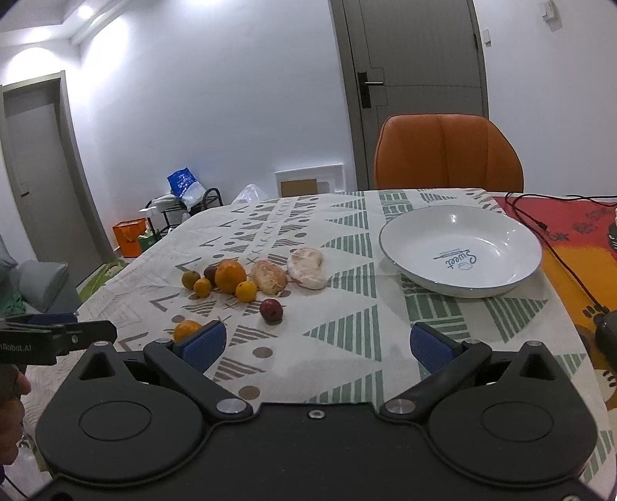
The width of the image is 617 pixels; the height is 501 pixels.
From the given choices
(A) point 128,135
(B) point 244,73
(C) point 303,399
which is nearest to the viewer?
(C) point 303,399

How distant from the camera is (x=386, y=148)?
2.472 ft

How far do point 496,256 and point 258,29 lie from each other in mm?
1902

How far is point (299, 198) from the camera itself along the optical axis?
648 mm

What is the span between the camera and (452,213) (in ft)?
1.284

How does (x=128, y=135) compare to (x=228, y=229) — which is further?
(x=128, y=135)

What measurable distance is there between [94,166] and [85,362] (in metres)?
3.022

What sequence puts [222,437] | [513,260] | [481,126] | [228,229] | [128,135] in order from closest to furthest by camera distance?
[222,437] < [513,260] < [228,229] < [481,126] < [128,135]

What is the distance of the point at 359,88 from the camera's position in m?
1.514

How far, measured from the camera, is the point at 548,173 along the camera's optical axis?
892 mm

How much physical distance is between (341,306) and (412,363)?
0.104 metres

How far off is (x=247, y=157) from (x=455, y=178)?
1464 millimetres

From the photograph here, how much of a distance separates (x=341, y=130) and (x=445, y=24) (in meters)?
0.999

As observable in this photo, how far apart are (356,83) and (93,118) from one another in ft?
7.818

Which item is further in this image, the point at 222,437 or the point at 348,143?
the point at 348,143

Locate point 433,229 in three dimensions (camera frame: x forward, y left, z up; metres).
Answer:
(0.388, -0.167, 0.035)

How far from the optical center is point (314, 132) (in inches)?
67.31

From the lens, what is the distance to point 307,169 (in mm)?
1808

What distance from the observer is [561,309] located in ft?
0.686

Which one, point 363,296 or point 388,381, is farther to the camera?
point 363,296

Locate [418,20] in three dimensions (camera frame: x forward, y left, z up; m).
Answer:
(1.212, -0.604, 1.400)

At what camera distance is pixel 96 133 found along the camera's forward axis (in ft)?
6.328

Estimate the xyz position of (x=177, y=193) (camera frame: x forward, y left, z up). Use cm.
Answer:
(184.5, 99.1, 43.3)
